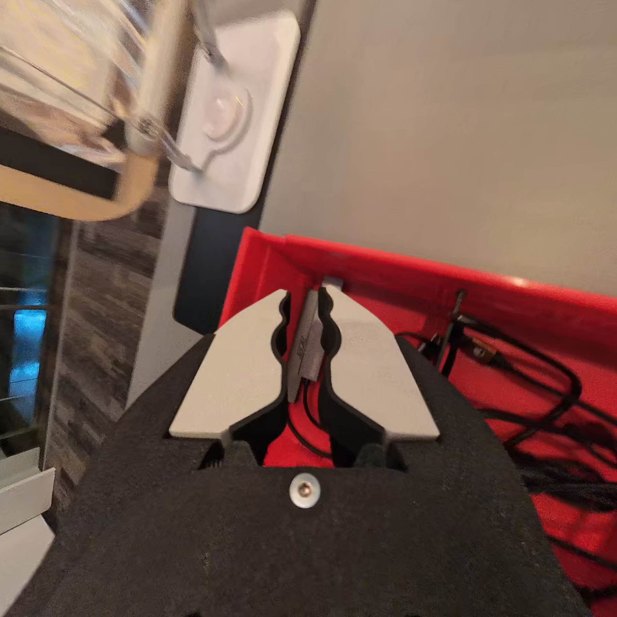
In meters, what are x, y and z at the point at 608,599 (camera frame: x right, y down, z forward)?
(0.174, 0.169, 0.150)

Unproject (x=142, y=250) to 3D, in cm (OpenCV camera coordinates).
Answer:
(-104.7, -36.3, 162.9)

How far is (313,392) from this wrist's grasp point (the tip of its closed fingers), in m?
0.159

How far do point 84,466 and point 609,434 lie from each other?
2.882 metres

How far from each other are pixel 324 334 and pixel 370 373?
1.19 inches

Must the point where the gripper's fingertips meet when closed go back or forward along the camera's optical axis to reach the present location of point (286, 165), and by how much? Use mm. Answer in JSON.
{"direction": "forward", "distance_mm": 149}

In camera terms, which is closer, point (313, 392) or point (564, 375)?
point (564, 375)

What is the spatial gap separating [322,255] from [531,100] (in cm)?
19.9

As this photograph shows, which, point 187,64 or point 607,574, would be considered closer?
point 607,574

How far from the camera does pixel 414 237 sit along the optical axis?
0.757ft

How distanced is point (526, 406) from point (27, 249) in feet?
11.969

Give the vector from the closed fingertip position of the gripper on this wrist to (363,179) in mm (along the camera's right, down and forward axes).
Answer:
(55, -117, 109)

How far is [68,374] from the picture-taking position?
2109 millimetres

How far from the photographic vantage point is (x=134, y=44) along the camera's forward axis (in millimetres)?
176

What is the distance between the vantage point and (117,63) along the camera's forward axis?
0.568 feet

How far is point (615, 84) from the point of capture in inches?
6.86

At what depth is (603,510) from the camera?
0.159 meters

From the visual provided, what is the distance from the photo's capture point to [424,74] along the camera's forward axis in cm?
22.9

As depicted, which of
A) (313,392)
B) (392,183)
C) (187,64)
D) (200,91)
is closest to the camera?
(392,183)

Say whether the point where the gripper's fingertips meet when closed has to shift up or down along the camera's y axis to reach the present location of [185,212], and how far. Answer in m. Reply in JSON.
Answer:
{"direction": "up", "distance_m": 0.128}

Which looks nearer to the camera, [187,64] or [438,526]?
[438,526]

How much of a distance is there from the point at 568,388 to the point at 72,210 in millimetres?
370

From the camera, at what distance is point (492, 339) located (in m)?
0.201

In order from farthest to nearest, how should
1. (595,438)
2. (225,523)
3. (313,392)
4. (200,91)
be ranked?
(200,91) > (313,392) > (595,438) > (225,523)

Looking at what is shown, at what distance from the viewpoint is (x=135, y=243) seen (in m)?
1.669

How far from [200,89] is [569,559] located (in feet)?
1.946

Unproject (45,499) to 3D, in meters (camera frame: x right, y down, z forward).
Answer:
(-2.268, 1.650, 2.232)
